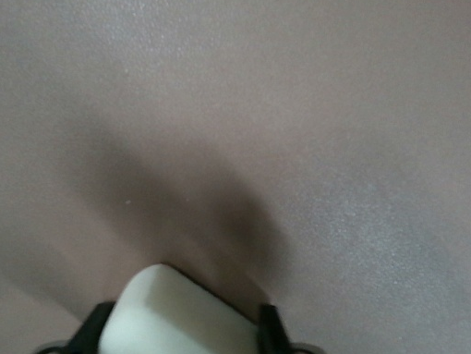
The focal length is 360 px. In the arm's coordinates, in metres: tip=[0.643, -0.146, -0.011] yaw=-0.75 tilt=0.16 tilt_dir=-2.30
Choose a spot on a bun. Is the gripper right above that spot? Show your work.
Bun: pixel (182, 347)
Going straight down, the gripper lands at: (185, 334)
Gap right in the image ≈ 0.003 m
Gap up in the image ≈ 0.029 m, after correcting for the viewing angle (in raw pixels, the point is below the landing spot)
Image right, in the arm's axes = (cos(yaw), sin(yaw)) = (cos(-0.75), sin(-0.75)) = (0.732, -0.682)
Image up, in the arm's axes = (-sin(yaw), cos(yaw)) = (0.682, 0.732)
Move = gap right × image right + gap up × image up = 0.003 × (0.732, -0.682) + 0.029 × (0.682, 0.732) = (0.022, 0.019) m
Target = tip + move = (0.643, -0.146) + (0.022, 0.019) = (0.665, -0.127) m
Length of the move = √(0.022² + 0.019²) = 0.029 m
Lined up (within 0.02 m)? 0.029 ≥ 0.02, so no
